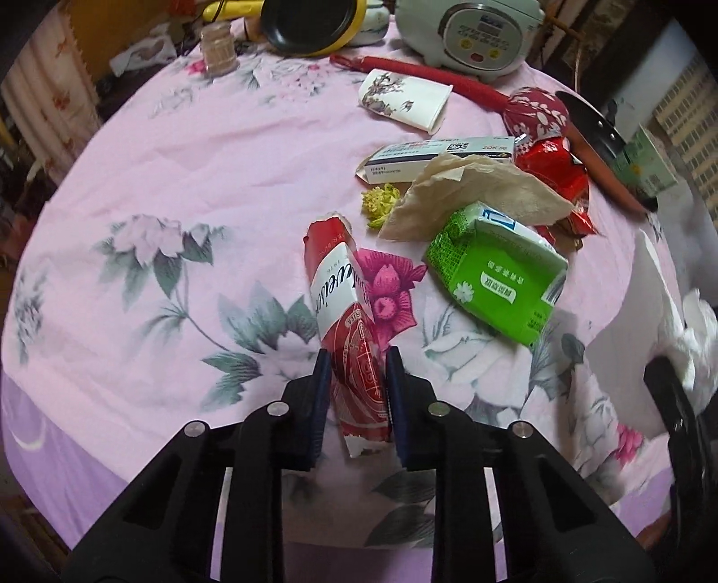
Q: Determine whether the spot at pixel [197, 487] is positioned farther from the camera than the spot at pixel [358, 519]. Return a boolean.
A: False
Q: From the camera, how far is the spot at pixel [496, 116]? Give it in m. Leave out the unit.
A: 0.243
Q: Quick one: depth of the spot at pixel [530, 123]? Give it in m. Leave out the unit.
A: 0.208
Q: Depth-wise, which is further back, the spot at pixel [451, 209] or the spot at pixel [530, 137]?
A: spot at pixel [530, 137]
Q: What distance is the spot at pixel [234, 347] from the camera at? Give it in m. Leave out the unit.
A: 0.145
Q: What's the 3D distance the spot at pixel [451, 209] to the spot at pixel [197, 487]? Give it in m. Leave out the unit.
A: 0.159
